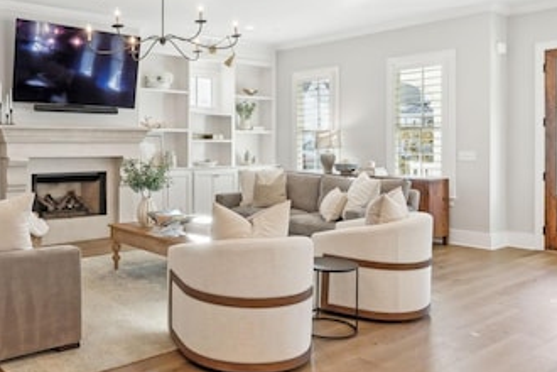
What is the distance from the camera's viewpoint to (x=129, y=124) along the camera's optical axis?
703 centimetres

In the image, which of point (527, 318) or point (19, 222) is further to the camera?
point (527, 318)

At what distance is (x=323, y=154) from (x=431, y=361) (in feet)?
14.8

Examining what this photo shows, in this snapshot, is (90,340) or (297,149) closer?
(90,340)

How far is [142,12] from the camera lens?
6520 millimetres

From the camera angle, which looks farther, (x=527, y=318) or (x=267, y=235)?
(x=527, y=318)

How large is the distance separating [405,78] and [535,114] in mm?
1529

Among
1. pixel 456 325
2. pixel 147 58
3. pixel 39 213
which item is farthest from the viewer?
pixel 147 58

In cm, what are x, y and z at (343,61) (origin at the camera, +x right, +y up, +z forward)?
(89, 177, 818)

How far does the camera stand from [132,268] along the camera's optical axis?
5.19m

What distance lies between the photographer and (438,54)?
7.21 meters

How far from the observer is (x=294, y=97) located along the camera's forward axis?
29.0ft

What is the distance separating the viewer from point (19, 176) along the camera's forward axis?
5.90m

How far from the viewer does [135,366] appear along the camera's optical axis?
307 cm

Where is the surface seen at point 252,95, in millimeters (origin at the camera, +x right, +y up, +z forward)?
(-432, 1418, 8816)

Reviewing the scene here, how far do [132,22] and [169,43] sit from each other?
0.70m

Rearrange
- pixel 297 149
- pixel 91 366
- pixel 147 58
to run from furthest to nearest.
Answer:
pixel 297 149 → pixel 147 58 → pixel 91 366

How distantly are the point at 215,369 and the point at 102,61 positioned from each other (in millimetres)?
4580

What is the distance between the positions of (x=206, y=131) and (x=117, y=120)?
1853 mm

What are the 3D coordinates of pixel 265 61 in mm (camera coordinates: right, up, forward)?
(-225, 1979, 8967)

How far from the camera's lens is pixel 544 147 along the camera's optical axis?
6.82 metres

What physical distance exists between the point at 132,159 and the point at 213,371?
4.28m

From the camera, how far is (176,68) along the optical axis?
7.83 metres
